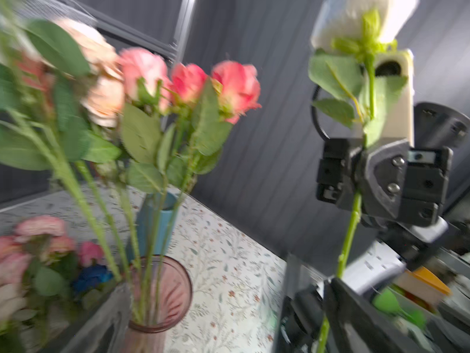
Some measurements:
In gripper coordinates, how is the pink flower seen at (237, 83) offset from the fingertips?

Right by 1.1 cm, then up by 7.3 cm, then forward by 20.5 cm.

In gripper coordinates, how is the vase seen at (174, 308) offset from the fingertips?

Left by 7.4 cm, then down by 18.5 cm, then forward by 10.3 cm.

